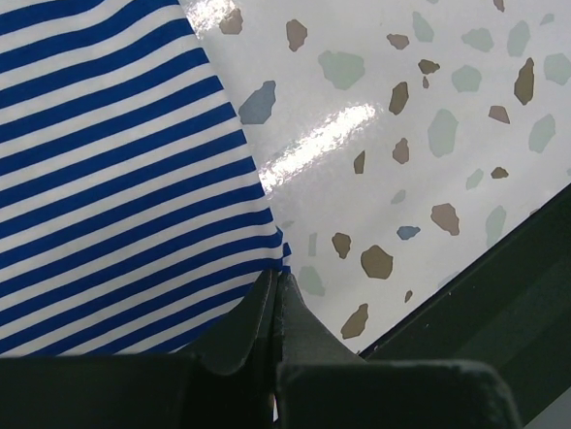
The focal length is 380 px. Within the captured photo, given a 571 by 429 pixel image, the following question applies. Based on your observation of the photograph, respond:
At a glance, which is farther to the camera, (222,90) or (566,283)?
(566,283)

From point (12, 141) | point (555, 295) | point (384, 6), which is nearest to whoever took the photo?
point (12, 141)

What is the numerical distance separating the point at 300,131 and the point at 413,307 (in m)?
0.104

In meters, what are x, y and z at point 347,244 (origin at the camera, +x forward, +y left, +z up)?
(0.169, -0.028, -0.013)

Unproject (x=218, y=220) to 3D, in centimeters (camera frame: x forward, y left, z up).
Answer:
(14.9, 2.6, -0.3)

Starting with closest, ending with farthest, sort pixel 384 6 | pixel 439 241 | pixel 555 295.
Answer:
pixel 384 6
pixel 439 241
pixel 555 295

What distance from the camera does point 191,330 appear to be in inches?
6.18

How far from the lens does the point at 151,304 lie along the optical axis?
151 millimetres

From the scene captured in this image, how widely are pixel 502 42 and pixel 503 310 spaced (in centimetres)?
13.4

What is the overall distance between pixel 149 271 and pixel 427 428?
5.29 inches

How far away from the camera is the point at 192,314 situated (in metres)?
0.156

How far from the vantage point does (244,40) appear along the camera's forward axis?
141 mm

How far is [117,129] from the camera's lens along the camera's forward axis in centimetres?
13.4

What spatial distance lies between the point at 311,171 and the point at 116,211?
7.7cm

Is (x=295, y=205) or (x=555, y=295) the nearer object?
(x=295, y=205)

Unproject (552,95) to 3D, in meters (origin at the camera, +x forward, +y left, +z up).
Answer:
(0.180, -0.131, 0.058)

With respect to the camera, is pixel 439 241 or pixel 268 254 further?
pixel 439 241

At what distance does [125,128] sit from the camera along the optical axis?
13.4 centimetres

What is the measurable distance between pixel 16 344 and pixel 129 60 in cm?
11.1

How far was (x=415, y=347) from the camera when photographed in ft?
0.618

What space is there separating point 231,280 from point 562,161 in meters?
0.179

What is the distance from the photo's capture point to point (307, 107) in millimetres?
152

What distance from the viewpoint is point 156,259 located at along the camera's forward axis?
14.7cm
